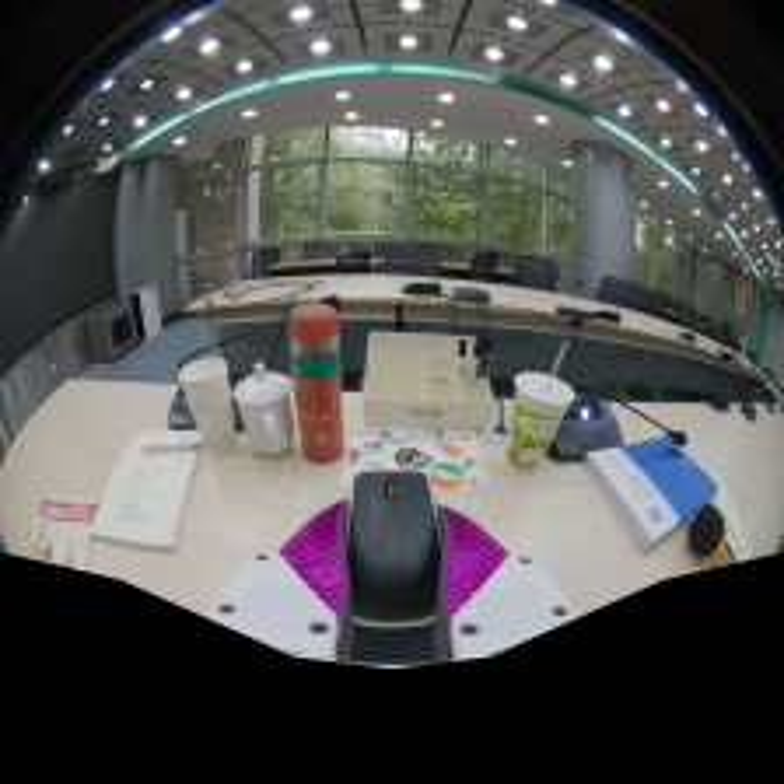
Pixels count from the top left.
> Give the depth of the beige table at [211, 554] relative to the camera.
27.7 cm
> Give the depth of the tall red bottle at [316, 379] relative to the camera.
37.6 cm
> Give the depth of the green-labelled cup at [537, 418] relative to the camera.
37.7 cm
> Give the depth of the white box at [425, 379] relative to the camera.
54.3 cm
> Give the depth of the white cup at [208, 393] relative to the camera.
38.3 cm
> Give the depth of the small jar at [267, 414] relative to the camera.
38.7 cm
